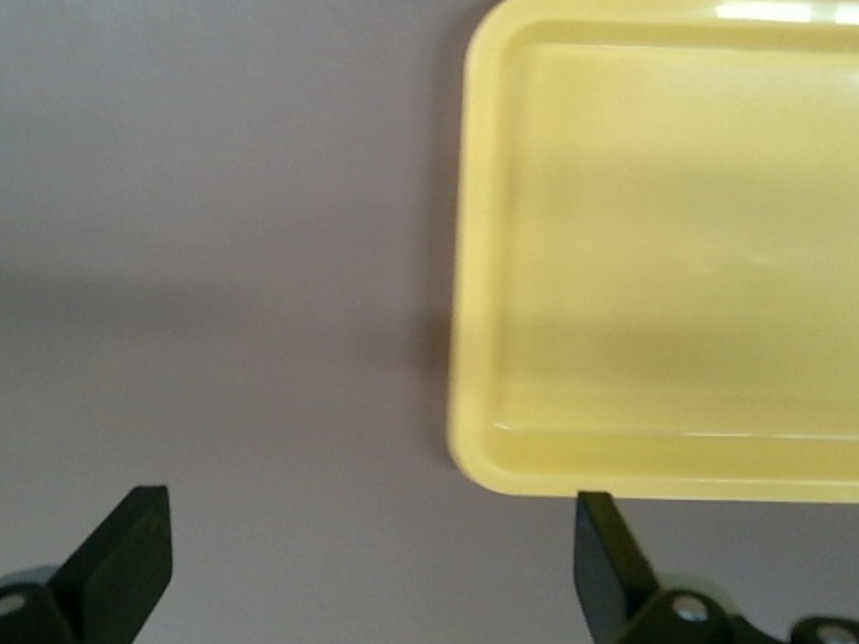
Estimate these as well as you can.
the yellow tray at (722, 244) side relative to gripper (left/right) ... right
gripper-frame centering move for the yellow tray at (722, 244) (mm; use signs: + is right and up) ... 174, 40
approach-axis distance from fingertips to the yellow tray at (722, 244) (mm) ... 211
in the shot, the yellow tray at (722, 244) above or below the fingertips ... above
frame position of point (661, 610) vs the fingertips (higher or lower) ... lower
